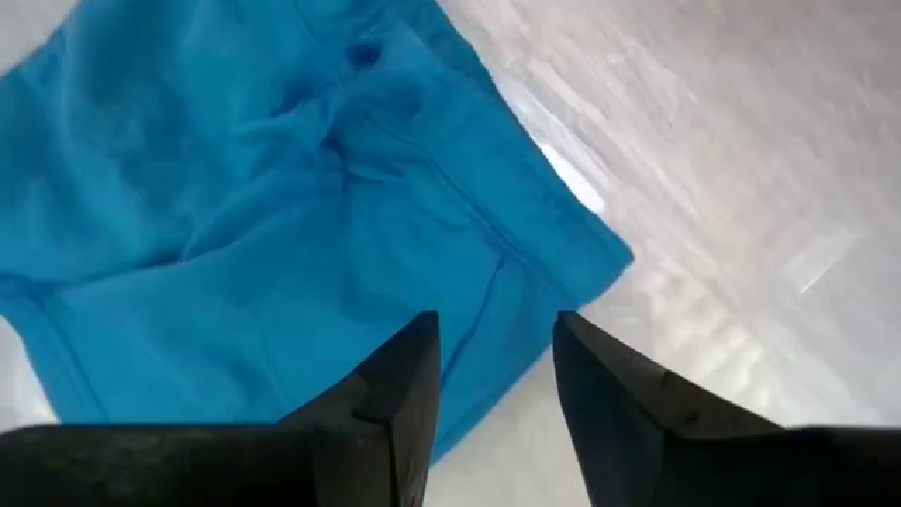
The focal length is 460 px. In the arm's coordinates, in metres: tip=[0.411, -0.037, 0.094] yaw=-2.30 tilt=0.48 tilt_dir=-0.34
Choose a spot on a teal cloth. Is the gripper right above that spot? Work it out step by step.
Teal cloth: pixel (282, 224)
Going straight down, the gripper lands at: (516, 317)
Error right in the image ≈ -0.101 m
Error up in the image ≈ 0.040 m
Image right, in the arm's axes = (cos(yaw), sin(yaw)) = (cos(-2.30), sin(-2.30)) = (-0.666, -0.746)
Image up, in the arm's axes = (-sin(yaw), cos(yaw)) = (0.746, -0.666)
Move = error right × image right + error up × image up = -0.101 × (-0.666, -0.746) + 0.040 × (0.746, -0.666) = (0.097, 0.049) m
Target = tip + move = (0.411, -0.037) + (0.097, 0.049) = (0.508, 0.012) m
Length of the move = √(0.097² + 0.049²) = 0.109 m
Lined up (within 0.02 m)? 0.109 ≥ 0.02, so no
